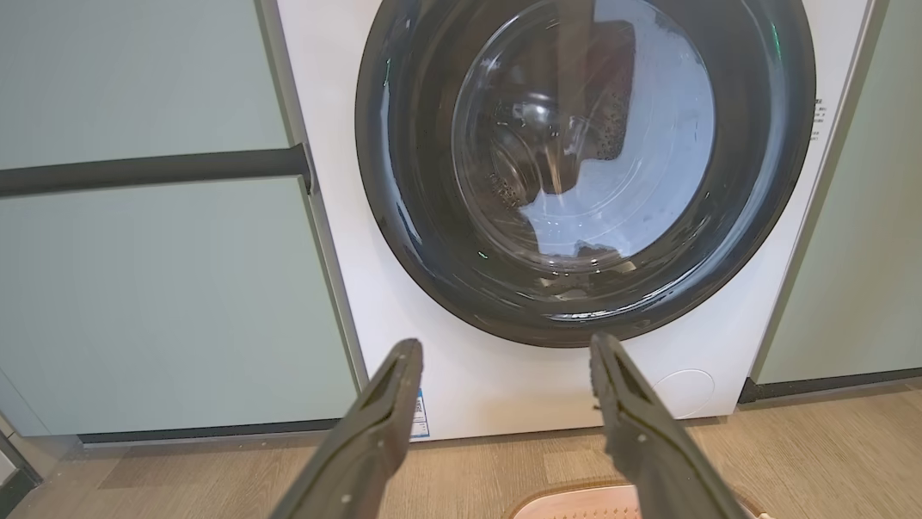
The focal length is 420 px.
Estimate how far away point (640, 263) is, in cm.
54.3
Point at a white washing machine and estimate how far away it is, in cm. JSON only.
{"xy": [571, 143], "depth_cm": 49.4}
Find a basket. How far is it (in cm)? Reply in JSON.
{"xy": [578, 513], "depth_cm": 50.3}
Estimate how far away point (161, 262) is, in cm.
50.6
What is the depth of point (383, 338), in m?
0.586
